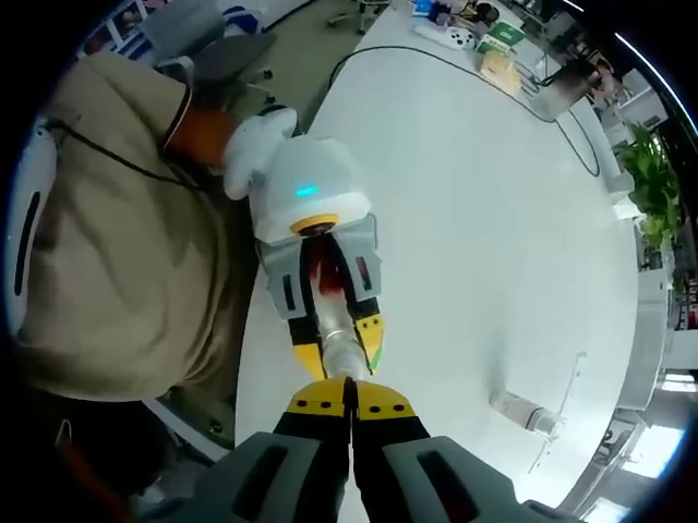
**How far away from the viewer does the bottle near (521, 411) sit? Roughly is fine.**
about 185 mm

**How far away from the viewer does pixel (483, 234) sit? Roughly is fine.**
about 268 mm

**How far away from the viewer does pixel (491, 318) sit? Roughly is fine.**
about 257 mm

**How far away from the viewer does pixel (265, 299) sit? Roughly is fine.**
about 225 mm

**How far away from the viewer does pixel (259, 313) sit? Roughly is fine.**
about 222 mm

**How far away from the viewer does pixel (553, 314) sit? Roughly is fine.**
about 276 mm

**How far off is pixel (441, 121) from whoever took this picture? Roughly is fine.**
about 282 mm

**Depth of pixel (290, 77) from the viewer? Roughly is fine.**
about 1080 mm

